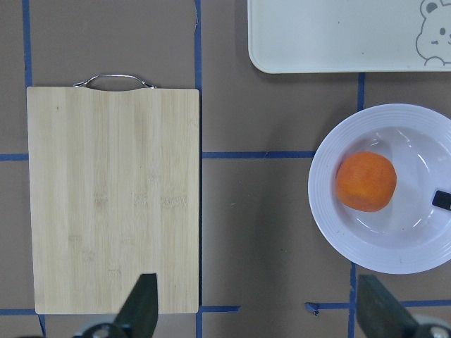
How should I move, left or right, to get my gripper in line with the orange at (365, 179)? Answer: Right.
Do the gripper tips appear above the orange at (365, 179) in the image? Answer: No.
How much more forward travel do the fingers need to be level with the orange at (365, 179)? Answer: 28.3 centimetres.
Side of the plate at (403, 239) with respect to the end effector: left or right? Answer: Right.
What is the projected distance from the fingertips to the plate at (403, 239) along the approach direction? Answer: 32.4 centimetres.
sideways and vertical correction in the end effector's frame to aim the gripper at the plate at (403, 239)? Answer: Right 24.9 centimetres, down 8.3 centimetres.
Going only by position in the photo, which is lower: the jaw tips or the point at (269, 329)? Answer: The point at (269, 329).
